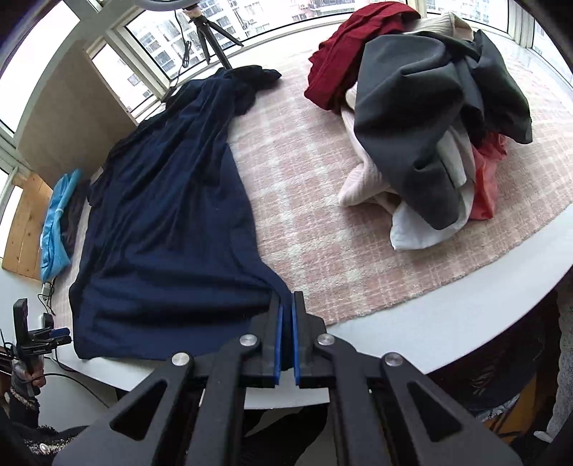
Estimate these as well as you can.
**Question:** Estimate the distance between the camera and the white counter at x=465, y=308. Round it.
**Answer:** 14 centimeters.

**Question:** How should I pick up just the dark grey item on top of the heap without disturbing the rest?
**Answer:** Pinch a loose fold and lift gently

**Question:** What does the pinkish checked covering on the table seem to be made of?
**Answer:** Woven fabric

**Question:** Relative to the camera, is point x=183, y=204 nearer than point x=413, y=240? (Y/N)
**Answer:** N.

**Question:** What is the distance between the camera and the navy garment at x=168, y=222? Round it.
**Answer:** 26 centimeters.

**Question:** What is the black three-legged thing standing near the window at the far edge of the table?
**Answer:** It looks like a small tripod or stand.

